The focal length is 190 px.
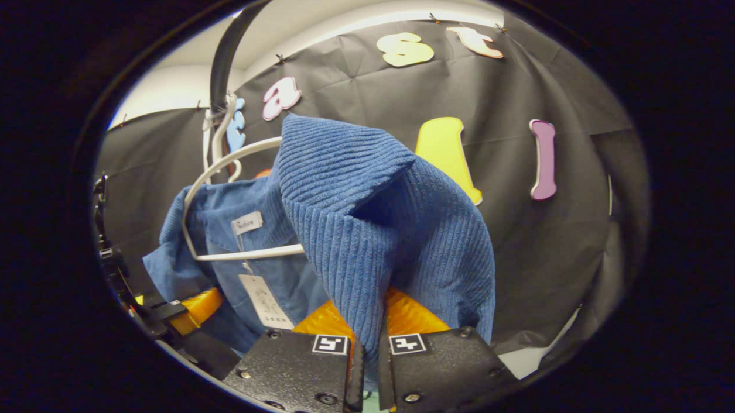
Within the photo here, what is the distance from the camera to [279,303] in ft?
0.50

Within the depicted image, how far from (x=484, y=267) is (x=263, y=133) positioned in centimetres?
81.9

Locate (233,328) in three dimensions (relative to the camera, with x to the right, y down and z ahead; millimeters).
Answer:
(-188, 191, 156)

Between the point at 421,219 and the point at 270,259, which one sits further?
the point at 270,259

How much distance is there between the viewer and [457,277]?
106mm

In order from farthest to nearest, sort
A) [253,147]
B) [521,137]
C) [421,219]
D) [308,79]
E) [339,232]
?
[308,79]
[521,137]
[253,147]
[421,219]
[339,232]

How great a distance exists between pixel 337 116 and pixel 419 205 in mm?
590

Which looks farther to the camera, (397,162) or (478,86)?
(478,86)

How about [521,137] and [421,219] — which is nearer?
[421,219]

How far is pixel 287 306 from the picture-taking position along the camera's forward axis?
0.495 ft

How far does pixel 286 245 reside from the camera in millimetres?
135

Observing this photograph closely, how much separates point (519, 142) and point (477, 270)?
58.0cm

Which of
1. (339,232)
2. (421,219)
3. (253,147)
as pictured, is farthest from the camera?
(253,147)

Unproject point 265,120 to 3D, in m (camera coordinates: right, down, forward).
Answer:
(-0.421, -0.408, 0.621)

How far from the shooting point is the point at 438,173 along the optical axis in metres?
0.10

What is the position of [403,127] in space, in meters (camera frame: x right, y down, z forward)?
(0.107, -0.272, 0.520)

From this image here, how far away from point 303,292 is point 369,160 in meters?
0.14

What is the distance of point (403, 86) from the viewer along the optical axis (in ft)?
1.66

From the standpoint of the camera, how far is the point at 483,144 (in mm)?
463

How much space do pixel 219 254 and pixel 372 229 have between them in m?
0.19

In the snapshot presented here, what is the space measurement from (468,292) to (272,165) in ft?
2.36

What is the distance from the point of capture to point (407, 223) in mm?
103

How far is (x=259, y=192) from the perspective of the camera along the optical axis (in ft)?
0.49
